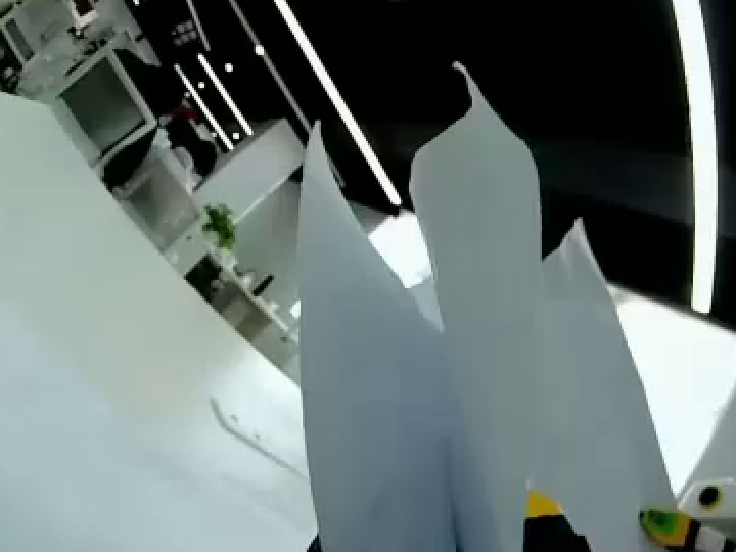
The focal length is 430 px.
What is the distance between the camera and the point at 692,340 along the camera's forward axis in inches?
92.45

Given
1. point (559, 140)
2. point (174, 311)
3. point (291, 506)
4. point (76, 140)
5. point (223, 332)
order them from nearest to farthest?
point (291, 506) < point (174, 311) < point (223, 332) < point (76, 140) < point (559, 140)

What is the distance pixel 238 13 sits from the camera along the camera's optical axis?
4.470m

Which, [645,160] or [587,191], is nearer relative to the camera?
[645,160]

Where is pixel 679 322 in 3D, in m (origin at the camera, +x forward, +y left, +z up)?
(2.496, -2.220, -0.342)

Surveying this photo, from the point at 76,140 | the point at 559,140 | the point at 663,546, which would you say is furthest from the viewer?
the point at 559,140

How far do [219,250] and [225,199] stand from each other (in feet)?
7.723

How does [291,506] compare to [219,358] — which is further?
[219,358]

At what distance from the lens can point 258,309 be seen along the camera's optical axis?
11.222ft

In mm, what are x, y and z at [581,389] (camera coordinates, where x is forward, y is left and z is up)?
(268, -147, -81)

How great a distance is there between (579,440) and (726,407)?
2.713 m

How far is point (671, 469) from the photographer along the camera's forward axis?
186.4 cm

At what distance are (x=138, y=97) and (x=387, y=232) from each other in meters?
3.796

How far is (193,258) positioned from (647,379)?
10.595ft

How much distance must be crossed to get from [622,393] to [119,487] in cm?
33.3

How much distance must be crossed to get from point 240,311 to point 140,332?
3214 millimetres

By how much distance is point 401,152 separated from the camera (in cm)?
464.9

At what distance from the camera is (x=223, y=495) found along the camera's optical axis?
0.274m

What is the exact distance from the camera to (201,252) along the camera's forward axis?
9.703ft

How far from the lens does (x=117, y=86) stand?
4.680 feet

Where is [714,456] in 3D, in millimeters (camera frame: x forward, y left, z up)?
(1746, -1977, -1095)

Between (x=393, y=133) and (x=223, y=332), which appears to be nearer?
(x=223, y=332)

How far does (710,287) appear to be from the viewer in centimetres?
188.8
